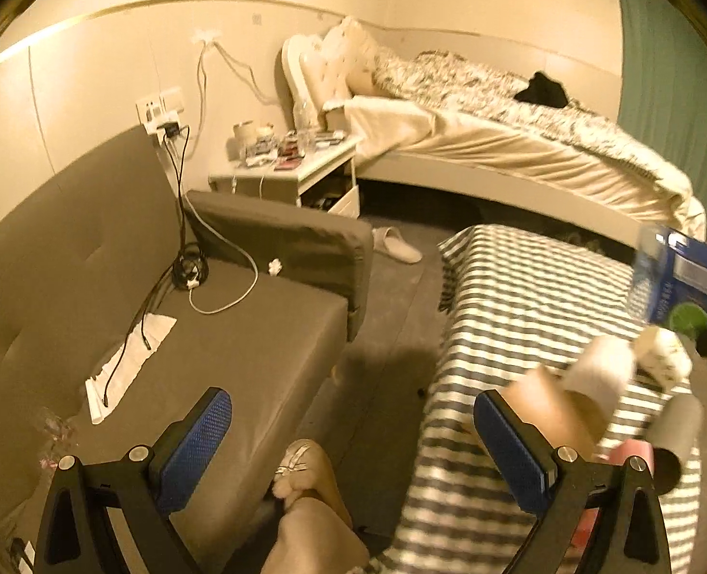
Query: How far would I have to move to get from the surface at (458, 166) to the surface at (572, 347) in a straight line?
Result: 0.978 m.
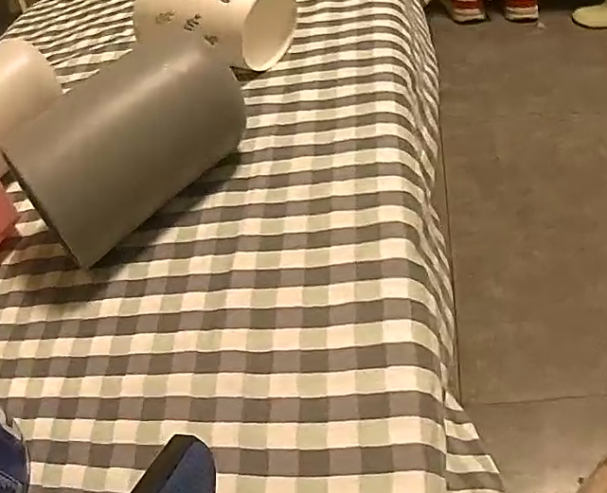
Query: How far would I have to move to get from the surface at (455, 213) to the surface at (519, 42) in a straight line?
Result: 0.565 m.
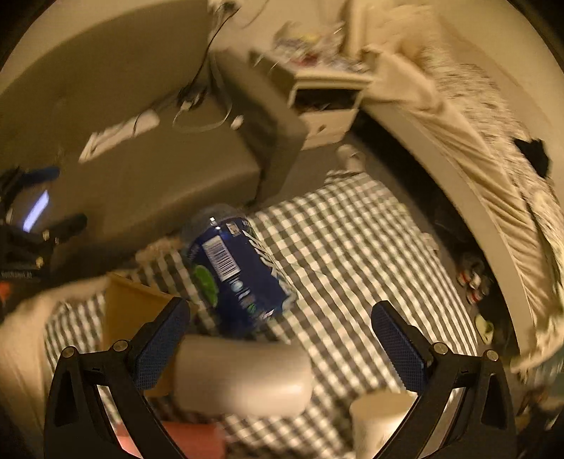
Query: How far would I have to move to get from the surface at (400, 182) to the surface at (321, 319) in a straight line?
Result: 1.170 m.
